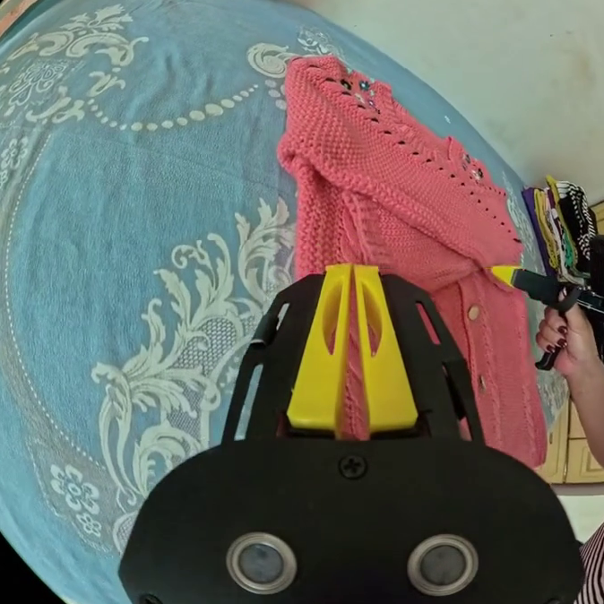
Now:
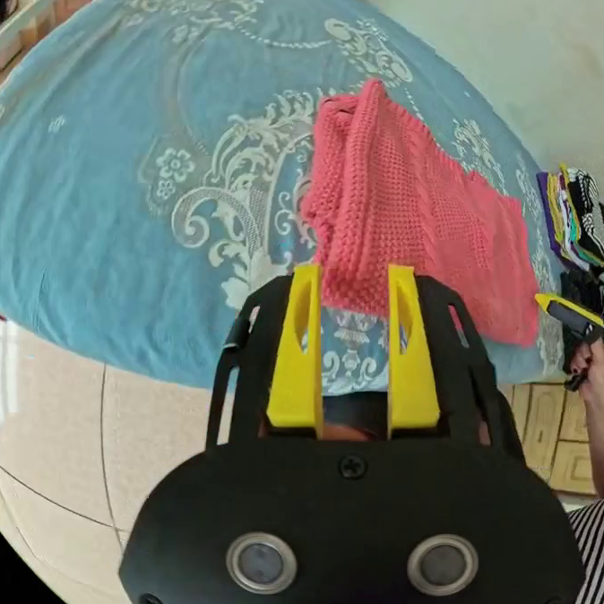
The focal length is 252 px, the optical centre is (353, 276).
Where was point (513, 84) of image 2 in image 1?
[495, 95]
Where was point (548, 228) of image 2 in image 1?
[542, 252]
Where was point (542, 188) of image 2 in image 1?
[530, 207]
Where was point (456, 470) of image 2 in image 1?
on the gripper
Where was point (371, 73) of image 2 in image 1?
hidden
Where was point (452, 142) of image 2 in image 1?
hidden
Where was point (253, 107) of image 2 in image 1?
[124, 326]
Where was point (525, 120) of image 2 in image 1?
[507, 133]
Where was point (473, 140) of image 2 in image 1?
hidden
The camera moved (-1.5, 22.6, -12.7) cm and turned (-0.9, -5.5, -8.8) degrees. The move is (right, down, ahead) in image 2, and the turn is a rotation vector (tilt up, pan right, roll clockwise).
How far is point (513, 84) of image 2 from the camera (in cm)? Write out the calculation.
Match in image 1: (495, 95)
Lens distortion: too large to triangulate
Depth: about 69.4 cm
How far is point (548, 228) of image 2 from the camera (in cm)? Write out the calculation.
Match in image 1: (542, 252)
Lens distortion: too large to triangulate
Depth: about 88.0 cm
